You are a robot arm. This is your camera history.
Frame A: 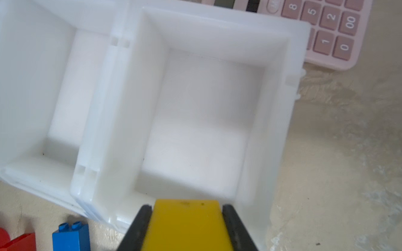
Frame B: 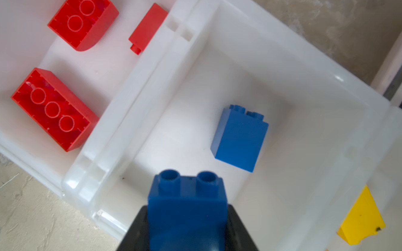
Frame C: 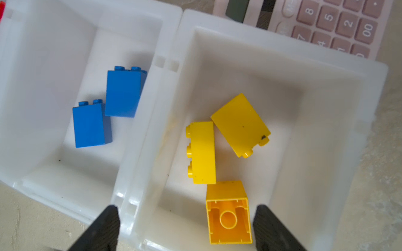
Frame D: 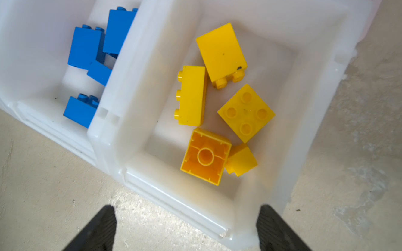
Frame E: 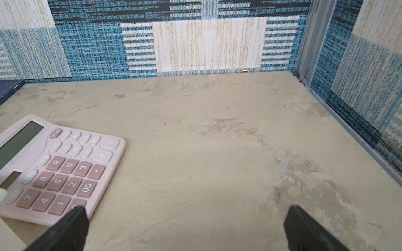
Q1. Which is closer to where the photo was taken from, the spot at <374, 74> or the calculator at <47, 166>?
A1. The calculator at <47, 166>.

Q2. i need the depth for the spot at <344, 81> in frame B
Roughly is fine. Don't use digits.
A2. Five inches.

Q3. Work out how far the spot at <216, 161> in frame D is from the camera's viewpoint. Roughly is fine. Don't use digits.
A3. Six inches.

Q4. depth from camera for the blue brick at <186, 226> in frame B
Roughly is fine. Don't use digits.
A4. Three inches.

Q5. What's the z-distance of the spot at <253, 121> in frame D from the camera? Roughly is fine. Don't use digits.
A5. Six inches.

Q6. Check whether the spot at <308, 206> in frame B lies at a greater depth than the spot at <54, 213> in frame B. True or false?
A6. False.

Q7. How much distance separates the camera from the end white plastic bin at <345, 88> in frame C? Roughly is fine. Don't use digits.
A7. Five inches.

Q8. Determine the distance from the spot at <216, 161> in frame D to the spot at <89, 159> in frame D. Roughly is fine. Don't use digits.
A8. Five inches.

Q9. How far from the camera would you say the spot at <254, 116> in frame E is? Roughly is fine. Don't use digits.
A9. Fourteen inches.

